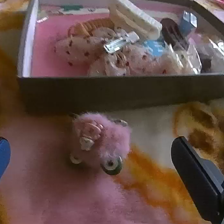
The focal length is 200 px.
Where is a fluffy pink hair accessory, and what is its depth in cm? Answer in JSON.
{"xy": [99, 140], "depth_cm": 11.1}
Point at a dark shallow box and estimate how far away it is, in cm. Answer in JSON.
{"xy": [122, 96], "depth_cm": 15.0}
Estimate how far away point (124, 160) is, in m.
0.13
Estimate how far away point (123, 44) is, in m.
0.19
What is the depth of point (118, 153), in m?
0.12
